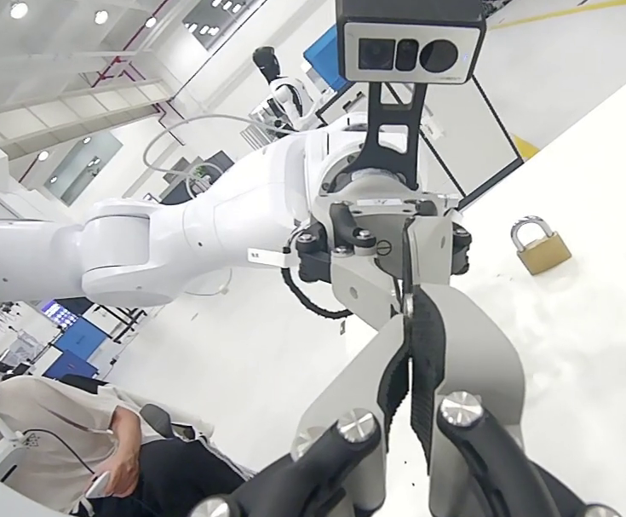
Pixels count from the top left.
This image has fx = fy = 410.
* **the point at (180, 86)/the point at (451, 112) closer to camera:** point at (451, 112)
* **more distant: the point at (422, 301) or the point at (508, 54):** point at (508, 54)
* **camera-to-point at (571, 393) distance (feet):** 0.9
* **the point at (136, 135) distance from viewpoint (feet):** 20.6
